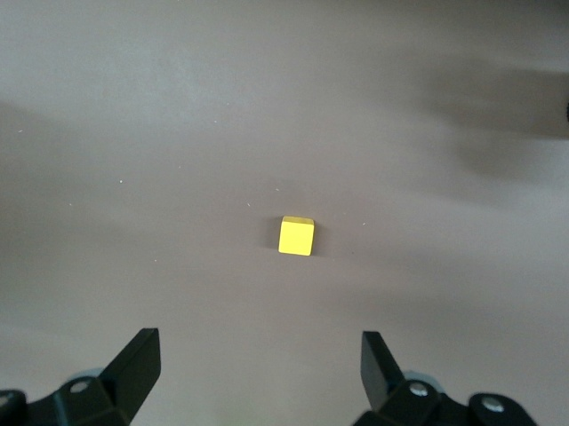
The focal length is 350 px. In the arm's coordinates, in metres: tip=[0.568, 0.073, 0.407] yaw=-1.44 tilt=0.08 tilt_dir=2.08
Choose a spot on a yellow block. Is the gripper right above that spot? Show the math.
Yellow block: at (297, 230)
Going straight down, the gripper lands at: (295, 214)
Error right in the image ≈ 0.004 m
Error up in the image ≈ -0.018 m
Image right, in the arm's axes = (cos(yaw), sin(yaw)) = (cos(-1.44), sin(-1.44)) = (0.130, -0.991)
Image up, in the arm's axes = (-sin(yaw), cos(yaw)) = (0.991, 0.130)
Move = error right * image right + error up * image up = 0.004 * (0.130, -0.991) + (-0.018) * (0.991, 0.130) = (-0.017, -0.006) m
Goal = tip + move = (0.568, 0.073) + (-0.017, -0.006) = (0.551, 0.067) m
Distance to move = sqrt((-0.017)^2 + (-0.006)^2) = 0.018 m
Lined up (within 0.02 m)? 0.018 < 0.02, so yes
